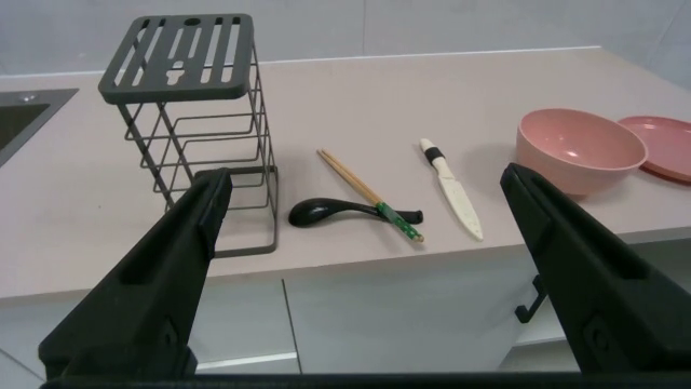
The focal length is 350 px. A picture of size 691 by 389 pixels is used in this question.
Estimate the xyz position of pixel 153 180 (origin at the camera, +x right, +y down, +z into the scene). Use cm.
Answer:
(-27.0, -2.8, 50.9)

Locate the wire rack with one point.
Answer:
[190, 108]

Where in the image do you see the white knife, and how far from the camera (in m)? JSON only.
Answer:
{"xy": [451, 200], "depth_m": 0.457}

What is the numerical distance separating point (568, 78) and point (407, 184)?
1.762 ft

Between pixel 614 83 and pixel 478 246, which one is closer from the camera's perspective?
pixel 478 246

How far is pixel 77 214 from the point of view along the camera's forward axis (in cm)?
46.1

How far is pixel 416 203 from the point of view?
463mm

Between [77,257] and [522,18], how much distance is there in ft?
3.199

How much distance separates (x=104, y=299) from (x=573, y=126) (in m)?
0.591

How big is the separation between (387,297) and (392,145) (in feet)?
0.776

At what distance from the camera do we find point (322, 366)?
60.2 cm

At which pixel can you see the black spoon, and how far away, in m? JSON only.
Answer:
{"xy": [323, 211], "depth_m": 0.427}

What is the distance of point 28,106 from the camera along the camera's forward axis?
2.291ft

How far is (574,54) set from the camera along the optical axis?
86.2cm

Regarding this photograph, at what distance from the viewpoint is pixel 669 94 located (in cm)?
69.9

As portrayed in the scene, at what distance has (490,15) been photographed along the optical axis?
814mm

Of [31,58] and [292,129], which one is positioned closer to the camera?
[292,129]

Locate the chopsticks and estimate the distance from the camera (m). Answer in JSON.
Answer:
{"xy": [367, 195], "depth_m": 0.455}

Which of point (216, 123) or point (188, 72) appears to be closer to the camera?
point (188, 72)

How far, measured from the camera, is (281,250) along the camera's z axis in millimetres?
408

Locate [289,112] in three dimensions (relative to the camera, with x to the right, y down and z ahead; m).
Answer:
(-0.095, -0.159, 0.646)
